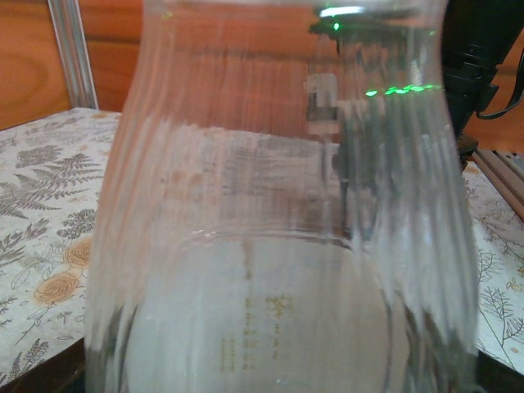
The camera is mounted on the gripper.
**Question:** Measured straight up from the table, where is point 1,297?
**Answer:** 0.0cm.

